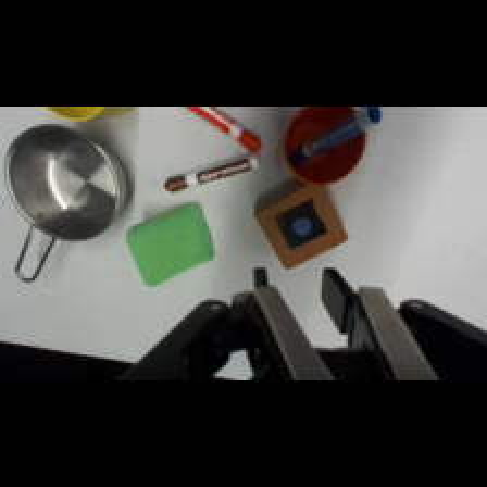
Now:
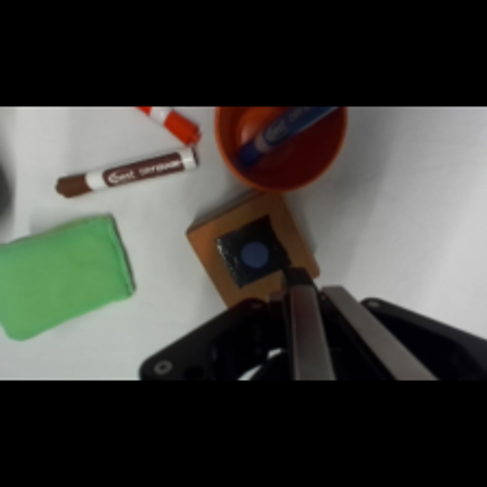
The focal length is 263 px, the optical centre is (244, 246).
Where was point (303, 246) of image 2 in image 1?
[335, 220]
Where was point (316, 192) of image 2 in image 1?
[344, 180]
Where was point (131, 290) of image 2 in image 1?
[212, 254]
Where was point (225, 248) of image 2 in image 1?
[281, 223]
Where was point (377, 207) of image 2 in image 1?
[390, 189]
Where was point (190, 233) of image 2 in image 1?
[257, 213]
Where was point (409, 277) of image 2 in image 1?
[416, 241]
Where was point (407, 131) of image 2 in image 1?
[413, 132]
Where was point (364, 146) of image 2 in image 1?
[380, 145]
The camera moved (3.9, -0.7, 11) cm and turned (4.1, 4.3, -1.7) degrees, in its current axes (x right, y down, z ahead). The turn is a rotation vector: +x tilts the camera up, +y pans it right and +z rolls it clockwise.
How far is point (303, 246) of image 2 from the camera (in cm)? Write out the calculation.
Match in image 1: (335, 220)
Lens distortion: small
Corrected for the turn = (335, 220) rotated by (-4.1, -4.3, 1.7) degrees = (314, 242)
Parallax in x = 314 - 303 = 11 px
Pixels from centre = 314 - 244 = 70 px
Depth = (focal length * move right - pixels from centre * move ahead) / parallax = (263 * 3.9 - 70 * 11) / 11 = (1025.7 - 770) / 11 = 255.7 / 11 = 23.2 cm
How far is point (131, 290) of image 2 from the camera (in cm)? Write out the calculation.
Match in image 1: (212, 254)
Lens distortion: small
Corrected for the turn = (212, 254) rotated by (-4.1, -4.3, 1.7) degrees = (191, 272)
Parallax in x = 191 - 131 = 60 px
Pixels from centre = 191 - 244 = -53 px
Depth = (focal length * move right - pixels from centre * move ahead) / parallax = (263 * 3.9 - (-53) * 11) / 60 = (1025.7 - (-583)) / 60 = 1608.7 / 60 = 26.8 cm
